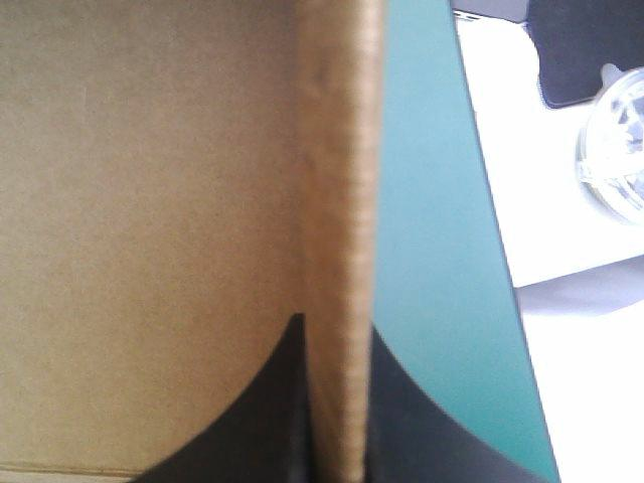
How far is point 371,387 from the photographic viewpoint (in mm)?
85

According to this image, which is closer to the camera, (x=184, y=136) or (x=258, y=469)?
(x=258, y=469)

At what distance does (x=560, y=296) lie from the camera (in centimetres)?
39.0

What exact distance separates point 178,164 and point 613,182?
1.289 ft

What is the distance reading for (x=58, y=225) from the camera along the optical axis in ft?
0.506

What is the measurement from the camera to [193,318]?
160 millimetres

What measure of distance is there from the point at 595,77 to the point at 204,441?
1.501 feet

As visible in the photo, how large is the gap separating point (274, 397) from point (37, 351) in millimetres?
117

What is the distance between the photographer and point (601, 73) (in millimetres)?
424

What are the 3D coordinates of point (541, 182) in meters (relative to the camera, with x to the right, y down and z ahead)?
(0.183, -0.029, 0.414)

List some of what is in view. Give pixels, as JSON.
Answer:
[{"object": "raised wall", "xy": [341, 152]}]

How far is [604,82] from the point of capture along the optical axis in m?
0.424

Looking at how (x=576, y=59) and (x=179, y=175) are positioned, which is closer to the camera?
(x=179, y=175)

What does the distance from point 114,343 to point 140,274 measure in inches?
0.99

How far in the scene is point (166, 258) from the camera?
0.157m

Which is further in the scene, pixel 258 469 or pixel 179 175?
pixel 179 175

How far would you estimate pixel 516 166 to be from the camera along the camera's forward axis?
41.1cm

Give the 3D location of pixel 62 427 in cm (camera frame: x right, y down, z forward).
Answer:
(-8.5, 6.9, 16.6)
